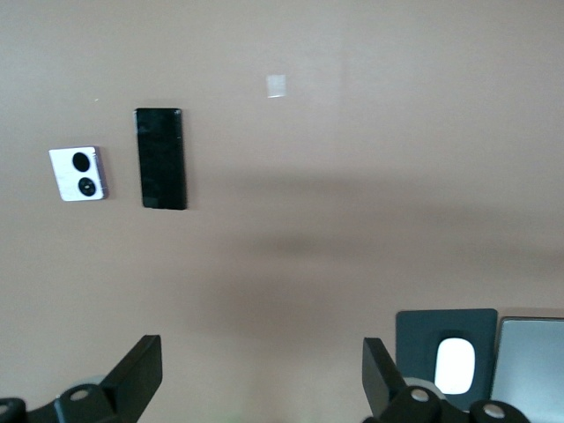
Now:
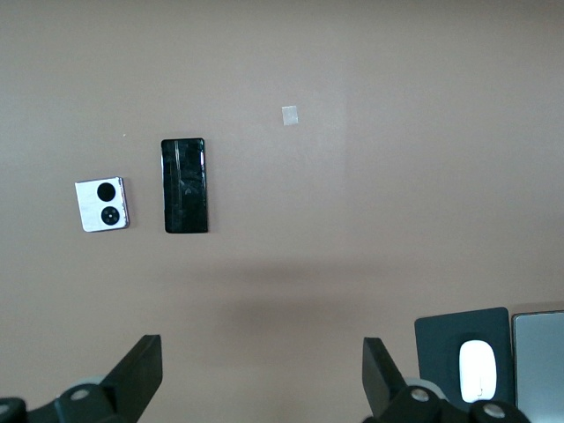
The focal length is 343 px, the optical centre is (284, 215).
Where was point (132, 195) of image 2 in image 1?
[109, 165]
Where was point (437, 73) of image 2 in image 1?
[456, 40]
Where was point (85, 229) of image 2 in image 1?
[64, 199]
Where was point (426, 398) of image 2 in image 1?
on the gripper
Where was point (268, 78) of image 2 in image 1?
[252, 40]
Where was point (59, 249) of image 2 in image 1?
[41, 215]
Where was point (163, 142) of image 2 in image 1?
[137, 111]
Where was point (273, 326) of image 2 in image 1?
[251, 305]
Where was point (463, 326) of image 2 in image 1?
[446, 323]
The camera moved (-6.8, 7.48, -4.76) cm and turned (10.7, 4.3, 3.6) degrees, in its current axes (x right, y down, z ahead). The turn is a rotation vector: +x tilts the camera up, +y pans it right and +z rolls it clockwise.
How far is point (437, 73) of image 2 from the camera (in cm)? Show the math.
Match in image 1: (456, 40)
Lens distortion: small
Corrected for the turn = (456, 40) rotated by (-10.7, -4.3, -3.6) degrees = (406, 110)
Disparity in y = 110 − 73 = 37 px
Pixels from centre = 110 − 215 = -105 px
Depth = (focal length × move down − pixels from centre × move ahead) / disparity = (343 × 7.48 − (-105) × (-4.76)) / 37 = (2565.64 − 499.8) / 37 = 2065.84 / 37 = 55.8 cm
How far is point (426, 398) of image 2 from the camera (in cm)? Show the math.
Match in image 1: it moves with the camera, so can't triangulate
Depth by eye ≈ 10.1 cm
